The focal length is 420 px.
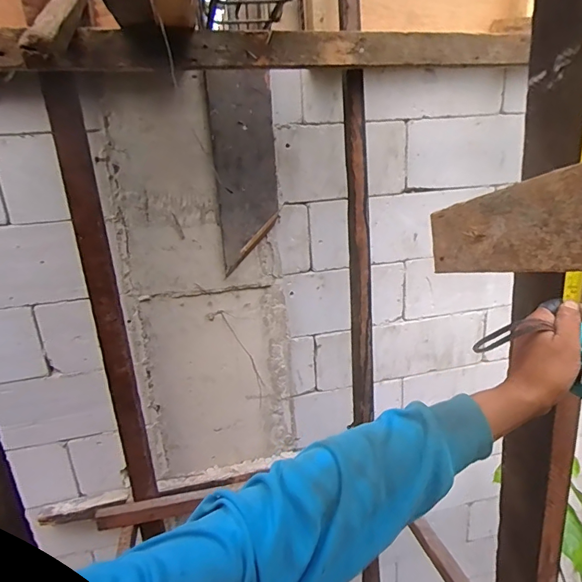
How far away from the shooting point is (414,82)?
1125 mm

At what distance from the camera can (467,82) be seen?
112.5cm

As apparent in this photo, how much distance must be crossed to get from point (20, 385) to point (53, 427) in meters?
0.150

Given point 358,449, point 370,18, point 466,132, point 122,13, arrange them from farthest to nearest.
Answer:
point 466,132 → point 370,18 → point 122,13 → point 358,449

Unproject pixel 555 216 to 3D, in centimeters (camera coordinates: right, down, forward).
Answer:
(19.4, -5.5, 30.6)

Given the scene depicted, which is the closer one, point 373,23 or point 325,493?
point 325,493

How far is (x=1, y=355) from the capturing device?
1.001m

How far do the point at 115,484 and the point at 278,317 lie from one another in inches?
25.76

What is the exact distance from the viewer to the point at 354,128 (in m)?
0.946

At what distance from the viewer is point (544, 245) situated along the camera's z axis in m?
0.318

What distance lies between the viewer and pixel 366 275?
1.033 metres

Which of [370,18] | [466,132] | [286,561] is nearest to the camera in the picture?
[286,561]

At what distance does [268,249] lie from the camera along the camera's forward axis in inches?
45.21

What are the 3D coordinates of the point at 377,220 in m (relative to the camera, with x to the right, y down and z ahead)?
(0.251, -0.204, 1.204)

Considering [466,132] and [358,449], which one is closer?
[358,449]

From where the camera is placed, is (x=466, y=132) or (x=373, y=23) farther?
(x=466, y=132)

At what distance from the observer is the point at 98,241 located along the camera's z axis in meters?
0.873

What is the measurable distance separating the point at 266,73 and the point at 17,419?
3.485 ft

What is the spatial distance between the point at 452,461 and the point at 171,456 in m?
1.009

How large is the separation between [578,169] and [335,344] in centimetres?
102.5

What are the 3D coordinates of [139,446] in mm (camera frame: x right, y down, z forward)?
(-365, 375, 1004)

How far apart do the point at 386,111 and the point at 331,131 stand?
0.183 metres

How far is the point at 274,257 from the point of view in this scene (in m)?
1.160
